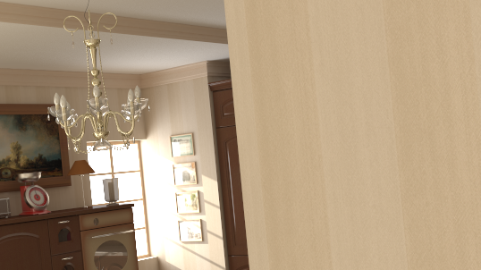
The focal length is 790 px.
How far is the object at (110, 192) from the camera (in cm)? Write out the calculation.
Edge pixels: (110, 177), (113, 203)
Physical size: about 20.9 cm
Apparent size = sqrt((113 - 110)^2 + (203 - 177)^2) = 26 px
Distance from the camera = focal length * physical size / apparent size = 790 * 20.9 / 26 = 635.0 cm
